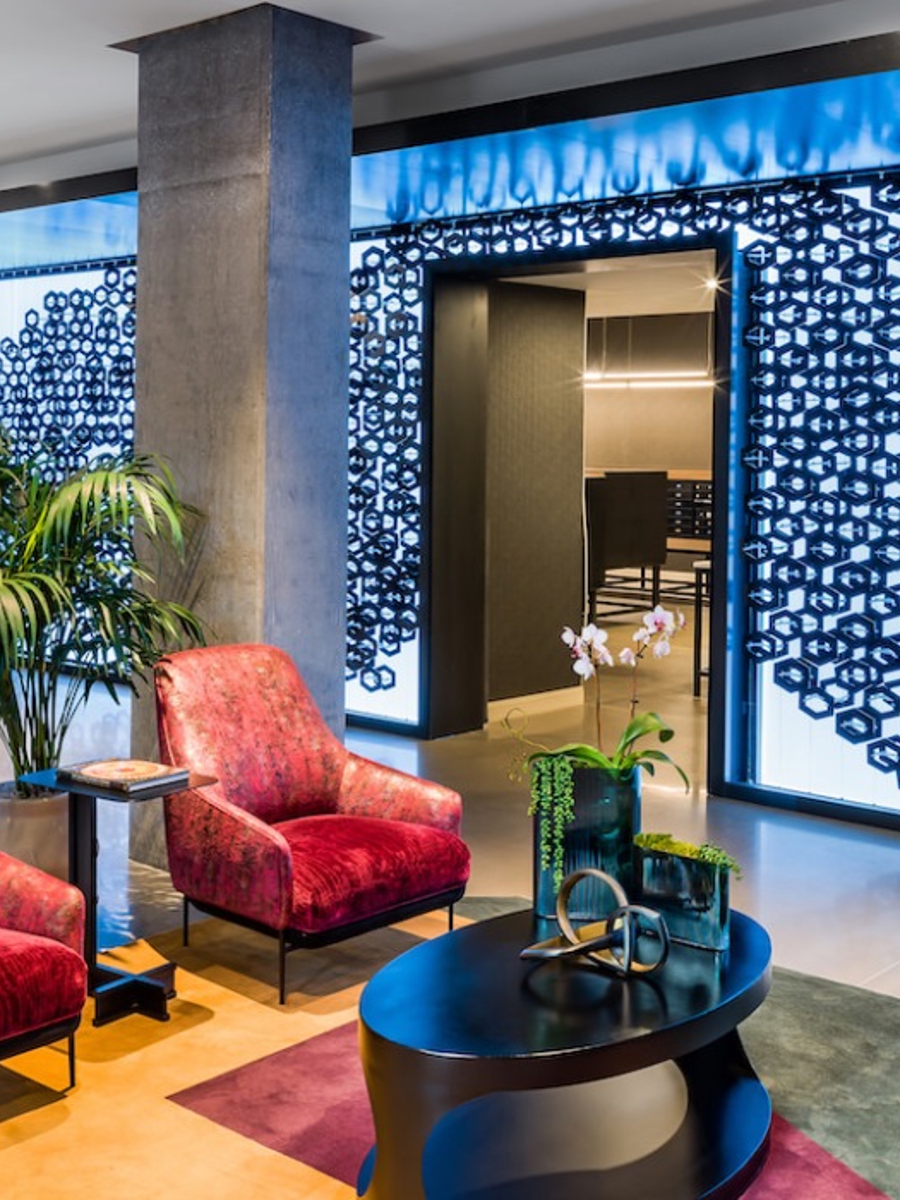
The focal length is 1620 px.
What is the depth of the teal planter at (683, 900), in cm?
359.2
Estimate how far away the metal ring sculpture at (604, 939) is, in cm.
344.9
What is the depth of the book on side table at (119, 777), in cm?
410.9
